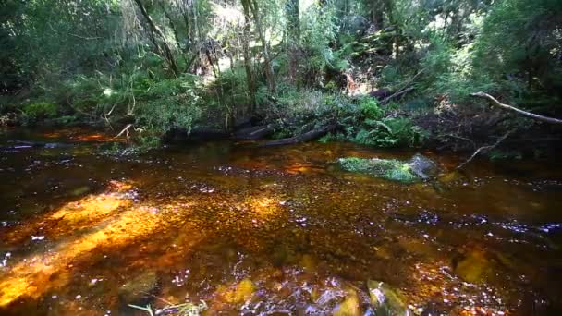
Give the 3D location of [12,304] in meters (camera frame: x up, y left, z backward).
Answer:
(-1.44, 2.64, -3.38)

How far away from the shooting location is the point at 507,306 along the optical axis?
322 centimetres

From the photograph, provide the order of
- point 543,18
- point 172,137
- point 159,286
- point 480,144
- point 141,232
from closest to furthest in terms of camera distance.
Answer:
point 159,286 < point 141,232 < point 543,18 < point 480,144 < point 172,137

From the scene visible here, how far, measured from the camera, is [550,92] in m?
7.05

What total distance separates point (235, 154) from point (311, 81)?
4.59 metres

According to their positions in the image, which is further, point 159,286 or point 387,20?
point 387,20

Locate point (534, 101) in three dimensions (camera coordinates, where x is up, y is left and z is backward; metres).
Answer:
(1.15, -5.15, -6.96)

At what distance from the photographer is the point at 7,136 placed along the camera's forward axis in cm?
1083

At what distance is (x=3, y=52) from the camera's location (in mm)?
14391

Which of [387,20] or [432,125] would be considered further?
[387,20]

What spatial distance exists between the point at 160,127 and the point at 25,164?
10.4 feet

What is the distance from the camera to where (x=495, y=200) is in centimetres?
530

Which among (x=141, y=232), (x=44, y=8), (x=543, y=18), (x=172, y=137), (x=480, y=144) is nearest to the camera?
(x=141, y=232)

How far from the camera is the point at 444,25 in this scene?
11539 millimetres

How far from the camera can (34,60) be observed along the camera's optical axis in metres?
13.8

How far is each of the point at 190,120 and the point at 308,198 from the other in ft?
16.5

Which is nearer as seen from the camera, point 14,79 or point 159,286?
point 159,286

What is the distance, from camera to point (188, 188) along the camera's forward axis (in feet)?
20.0

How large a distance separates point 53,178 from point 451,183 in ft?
24.7

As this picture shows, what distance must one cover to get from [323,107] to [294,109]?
816mm

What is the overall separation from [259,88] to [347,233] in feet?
21.1

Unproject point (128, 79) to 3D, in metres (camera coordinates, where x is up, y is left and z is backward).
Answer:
(2.68, 5.15, -11.62)

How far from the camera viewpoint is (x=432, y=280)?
3562 millimetres
